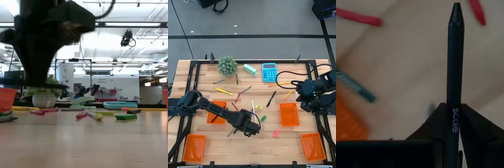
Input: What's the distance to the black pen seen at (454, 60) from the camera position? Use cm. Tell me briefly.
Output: Estimated at 8 centimetres.
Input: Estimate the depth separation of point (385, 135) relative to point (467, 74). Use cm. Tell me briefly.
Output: Roughly 4 centimetres.
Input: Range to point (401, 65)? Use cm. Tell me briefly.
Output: Close to 16 centimetres.
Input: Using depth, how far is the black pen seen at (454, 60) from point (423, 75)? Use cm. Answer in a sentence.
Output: It's about 8 centimetres.
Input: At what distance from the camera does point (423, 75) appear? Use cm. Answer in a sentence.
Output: The camera is 16 centimetres from point (423, 75).
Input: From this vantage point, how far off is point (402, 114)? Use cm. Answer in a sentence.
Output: I'd say 18 centimetres.
